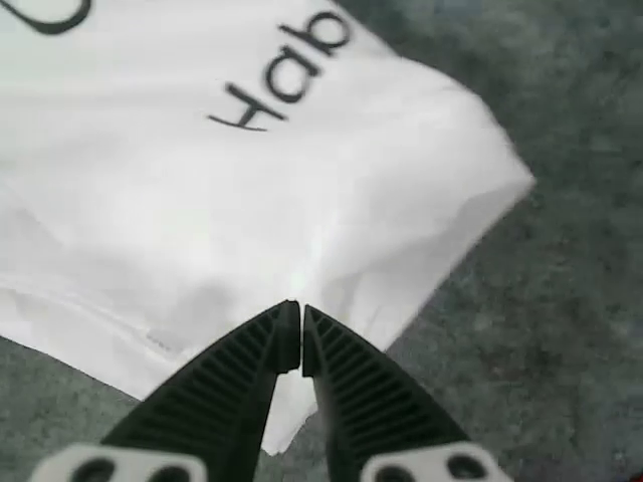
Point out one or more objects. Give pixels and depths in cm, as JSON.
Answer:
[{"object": "folded white printed shirt", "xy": [190, 212], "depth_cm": 16.1}]

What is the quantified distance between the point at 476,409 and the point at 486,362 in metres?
0.024

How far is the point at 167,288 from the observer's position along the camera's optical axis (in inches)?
6.86

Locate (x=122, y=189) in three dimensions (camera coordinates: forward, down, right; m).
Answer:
(0.163, -0.019, -0.075)

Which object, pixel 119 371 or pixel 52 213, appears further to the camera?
pixel 119 371

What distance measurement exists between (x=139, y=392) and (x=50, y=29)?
0.142 meters

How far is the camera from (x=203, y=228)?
0.162m

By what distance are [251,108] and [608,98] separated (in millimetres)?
125

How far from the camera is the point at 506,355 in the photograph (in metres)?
0.193

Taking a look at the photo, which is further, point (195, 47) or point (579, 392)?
point (579, 392)

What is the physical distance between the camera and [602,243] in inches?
6.97

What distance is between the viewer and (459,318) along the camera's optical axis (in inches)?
7.36

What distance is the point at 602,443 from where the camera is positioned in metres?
0.210

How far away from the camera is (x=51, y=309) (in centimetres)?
17.9

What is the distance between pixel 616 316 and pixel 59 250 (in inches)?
8.73

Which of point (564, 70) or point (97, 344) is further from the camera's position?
point (97, 344)

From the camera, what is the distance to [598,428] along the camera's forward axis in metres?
0.207

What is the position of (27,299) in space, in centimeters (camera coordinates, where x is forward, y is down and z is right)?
(17.6, 2.3, -11.8)
